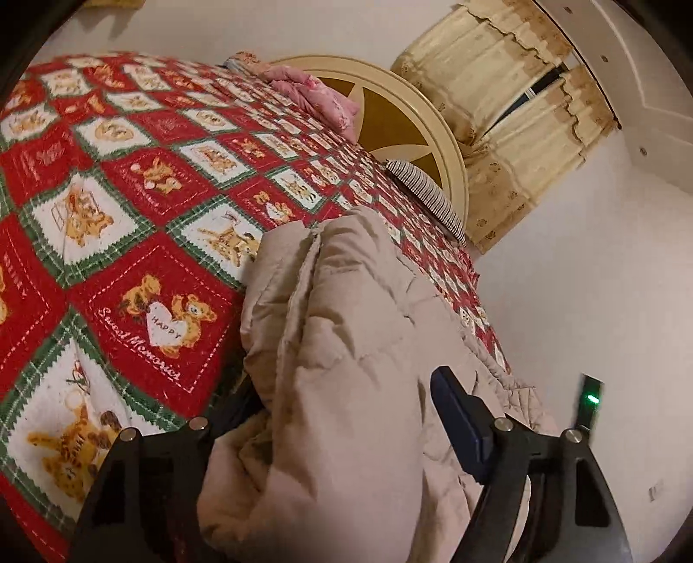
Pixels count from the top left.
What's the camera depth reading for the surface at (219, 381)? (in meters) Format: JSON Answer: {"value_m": 0.12}
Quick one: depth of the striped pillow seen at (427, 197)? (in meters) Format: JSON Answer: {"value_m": 1.28}
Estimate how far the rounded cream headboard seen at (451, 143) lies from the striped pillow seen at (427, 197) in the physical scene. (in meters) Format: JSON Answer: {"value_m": 0.52}
